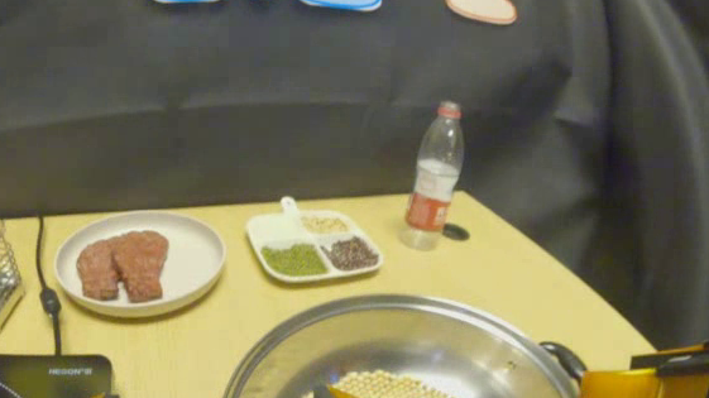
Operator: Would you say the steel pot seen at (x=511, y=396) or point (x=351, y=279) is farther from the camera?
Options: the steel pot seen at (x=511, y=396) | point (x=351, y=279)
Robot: point (x=351, y=279)
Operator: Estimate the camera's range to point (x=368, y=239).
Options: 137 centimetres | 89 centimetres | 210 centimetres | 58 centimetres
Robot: 58 centimetres
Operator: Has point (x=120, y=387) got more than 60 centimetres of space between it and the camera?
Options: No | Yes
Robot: No
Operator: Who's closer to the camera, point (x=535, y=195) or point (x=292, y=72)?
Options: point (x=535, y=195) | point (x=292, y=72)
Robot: point (x=292, y=72)
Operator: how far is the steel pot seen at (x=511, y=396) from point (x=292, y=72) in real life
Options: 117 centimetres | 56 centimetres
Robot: 56 centimetres
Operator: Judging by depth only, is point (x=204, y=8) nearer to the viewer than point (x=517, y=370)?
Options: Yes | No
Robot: No
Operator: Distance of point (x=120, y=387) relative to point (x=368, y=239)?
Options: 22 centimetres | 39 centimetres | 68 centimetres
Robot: 39 centimetres
